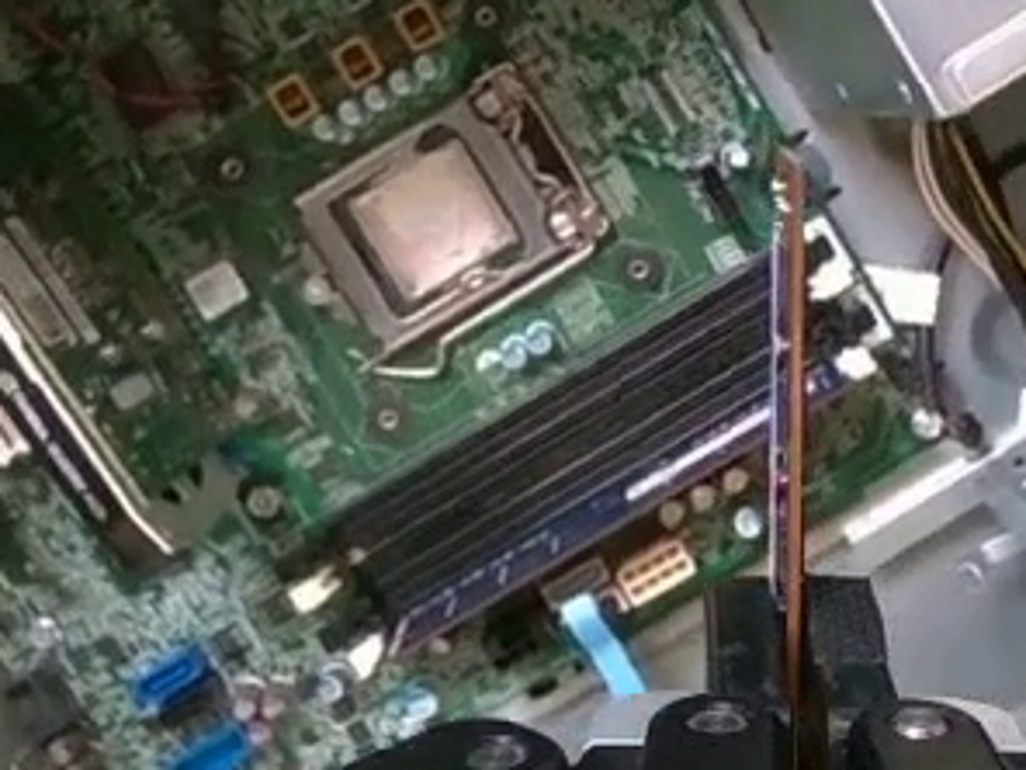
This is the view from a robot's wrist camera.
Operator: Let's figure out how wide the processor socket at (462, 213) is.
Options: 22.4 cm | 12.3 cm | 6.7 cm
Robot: 6.7 cm
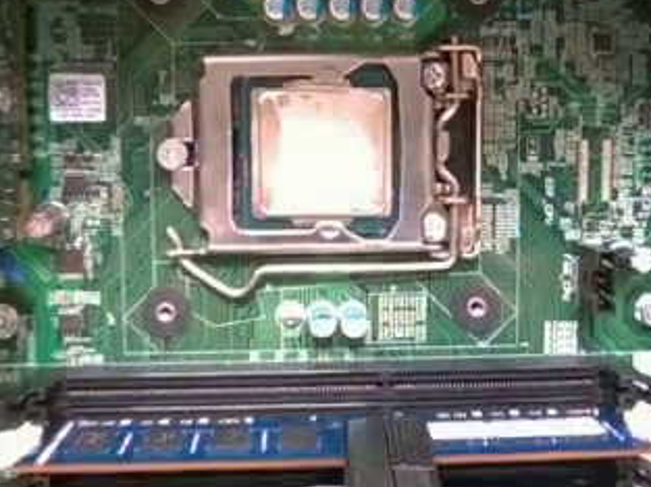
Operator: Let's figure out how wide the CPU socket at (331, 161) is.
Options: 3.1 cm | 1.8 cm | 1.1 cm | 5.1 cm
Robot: 5.1 cm
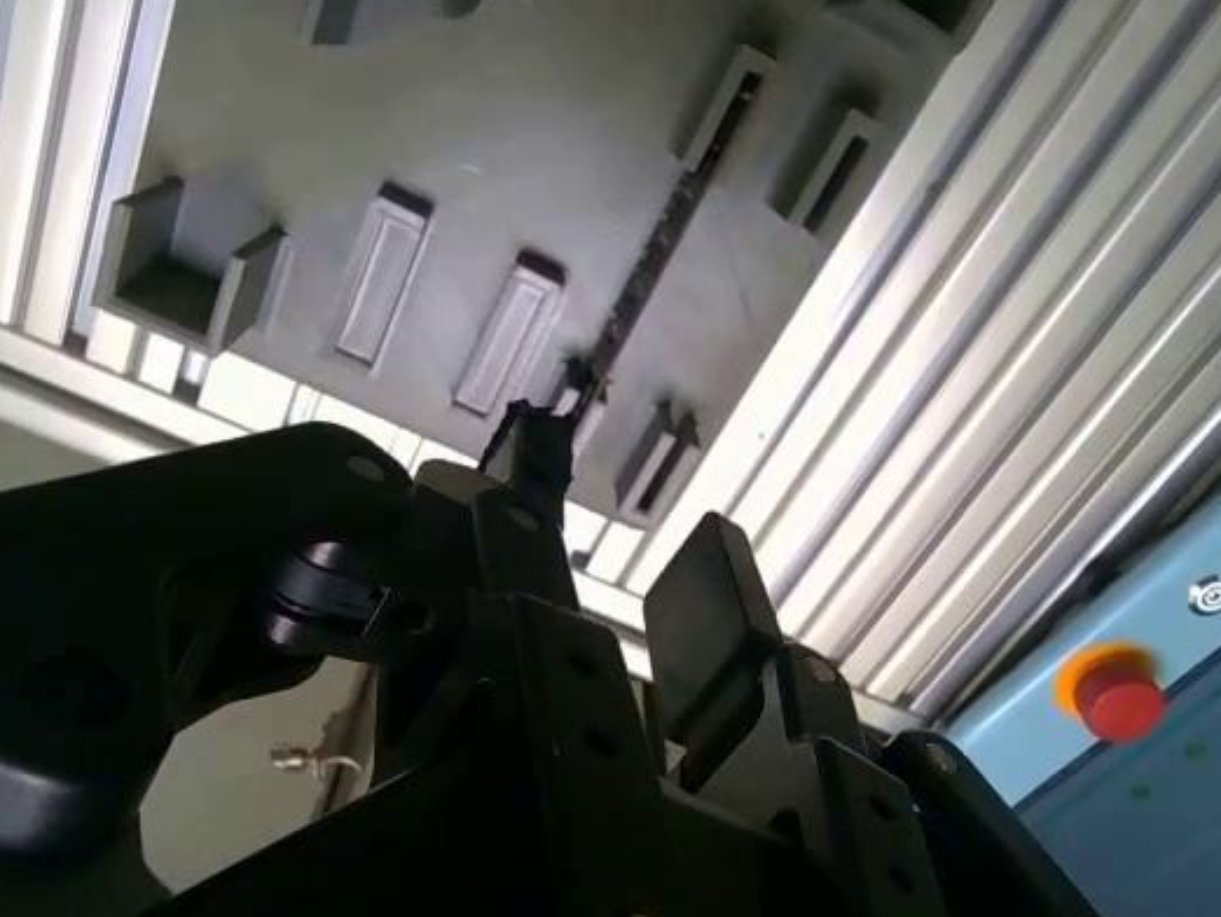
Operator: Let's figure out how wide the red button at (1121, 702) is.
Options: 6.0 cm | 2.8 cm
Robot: 2.8 cm
